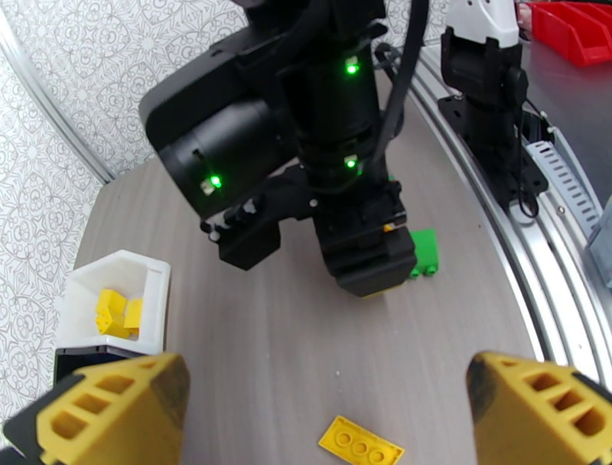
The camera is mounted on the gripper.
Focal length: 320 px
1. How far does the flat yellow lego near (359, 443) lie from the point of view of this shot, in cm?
20.6
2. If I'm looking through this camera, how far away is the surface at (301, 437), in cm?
22.9
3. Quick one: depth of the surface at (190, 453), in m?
0.238
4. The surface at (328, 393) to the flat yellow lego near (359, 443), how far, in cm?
5.6
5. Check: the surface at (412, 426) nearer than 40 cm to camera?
Yes
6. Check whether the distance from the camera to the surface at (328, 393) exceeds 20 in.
No
